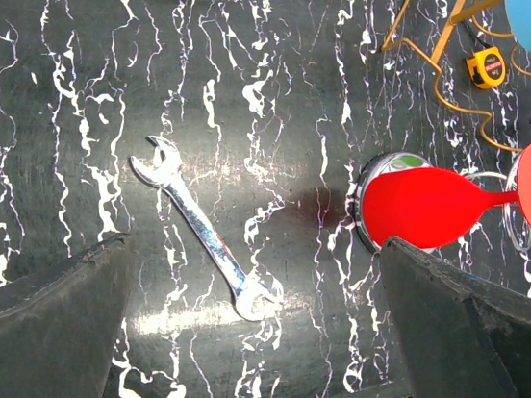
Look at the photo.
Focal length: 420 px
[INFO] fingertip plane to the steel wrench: 20cm
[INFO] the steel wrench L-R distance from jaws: 10cm to the left
